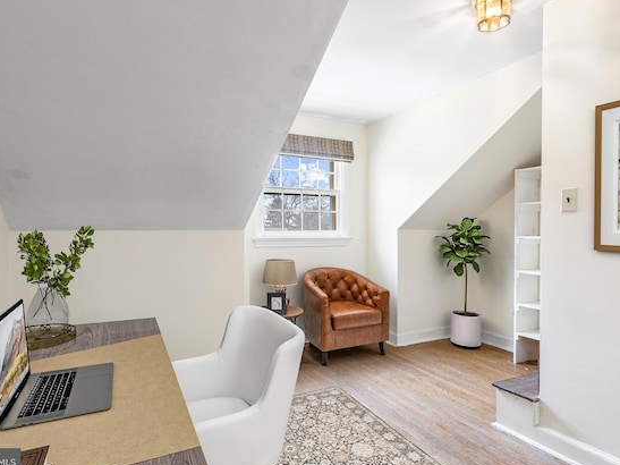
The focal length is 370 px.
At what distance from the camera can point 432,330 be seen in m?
4.04

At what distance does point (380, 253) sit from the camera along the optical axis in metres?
4.10

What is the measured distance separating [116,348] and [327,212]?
3.07 m

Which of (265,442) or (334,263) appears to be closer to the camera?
(265,442)

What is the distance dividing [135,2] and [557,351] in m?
2.41

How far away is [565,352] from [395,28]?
200 centimetres

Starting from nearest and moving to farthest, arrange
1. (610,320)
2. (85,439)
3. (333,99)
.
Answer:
1. (85,439)
2. (610,320)
3. (333,99)

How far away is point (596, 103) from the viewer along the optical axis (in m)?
1.76

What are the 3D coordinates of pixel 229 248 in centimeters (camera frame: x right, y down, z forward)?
(-52, 10, 237)

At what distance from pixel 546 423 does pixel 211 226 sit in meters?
2.18

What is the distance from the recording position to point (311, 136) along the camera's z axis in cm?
389

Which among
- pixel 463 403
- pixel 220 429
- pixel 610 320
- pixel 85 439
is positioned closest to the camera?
pixel 85 439

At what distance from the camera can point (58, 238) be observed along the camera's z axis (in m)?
1.98

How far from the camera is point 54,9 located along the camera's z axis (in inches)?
45.7

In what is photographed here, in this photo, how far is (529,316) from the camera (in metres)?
3.43

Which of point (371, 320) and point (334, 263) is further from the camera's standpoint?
point (334, 263)

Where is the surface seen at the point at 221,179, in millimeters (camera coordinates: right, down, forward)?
(-483, -288, 2014)

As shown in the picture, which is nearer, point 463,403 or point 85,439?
point 85,439

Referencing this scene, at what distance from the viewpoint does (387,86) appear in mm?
3117

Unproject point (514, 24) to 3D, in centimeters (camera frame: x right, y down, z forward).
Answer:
(121, -124, 222)

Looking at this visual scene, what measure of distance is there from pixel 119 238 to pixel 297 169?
7.39 feet

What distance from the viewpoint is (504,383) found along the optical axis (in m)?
2.24

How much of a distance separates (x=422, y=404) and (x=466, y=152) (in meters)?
2.02
